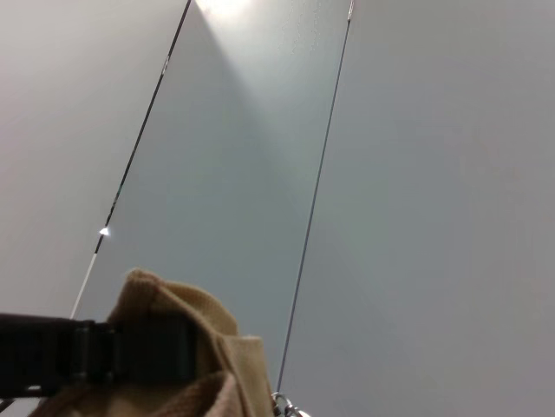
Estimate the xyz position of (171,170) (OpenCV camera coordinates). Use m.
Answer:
(-0.188, -0.065, 0.880)

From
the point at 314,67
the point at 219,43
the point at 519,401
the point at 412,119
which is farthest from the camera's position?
the point at 219,43

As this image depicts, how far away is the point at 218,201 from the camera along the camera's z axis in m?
0.775

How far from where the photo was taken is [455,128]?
598mm

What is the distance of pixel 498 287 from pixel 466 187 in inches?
4.53

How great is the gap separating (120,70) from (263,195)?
16.35 inches

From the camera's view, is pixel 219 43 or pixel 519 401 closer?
pixel 519 401

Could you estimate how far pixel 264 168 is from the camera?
751 mm

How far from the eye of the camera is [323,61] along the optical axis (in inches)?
30.49

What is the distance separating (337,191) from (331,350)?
0.197m

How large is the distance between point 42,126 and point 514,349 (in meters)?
0.732

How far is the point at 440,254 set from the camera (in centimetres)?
54.1

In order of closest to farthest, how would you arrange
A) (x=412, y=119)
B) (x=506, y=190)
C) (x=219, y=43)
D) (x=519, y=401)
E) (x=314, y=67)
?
(x=519, y=401)
(x=506, y=190)
(x=412, y=119)
(x=314, y=67)
(x=219, y=43)

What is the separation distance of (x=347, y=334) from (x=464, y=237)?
0.519ft

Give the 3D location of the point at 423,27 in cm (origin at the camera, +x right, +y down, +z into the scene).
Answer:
(18.3, -23.8, 69.0)

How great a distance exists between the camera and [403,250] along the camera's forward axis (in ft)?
1.861

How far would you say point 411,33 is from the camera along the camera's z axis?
697mm

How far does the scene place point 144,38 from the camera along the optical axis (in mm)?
990

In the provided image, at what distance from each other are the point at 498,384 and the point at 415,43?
17.04 inches

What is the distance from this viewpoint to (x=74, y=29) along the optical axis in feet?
2.867

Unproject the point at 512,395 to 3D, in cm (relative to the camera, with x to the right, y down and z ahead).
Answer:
(19.4, 15.7, 44.7)

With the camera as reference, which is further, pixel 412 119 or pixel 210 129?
pixel 210 129
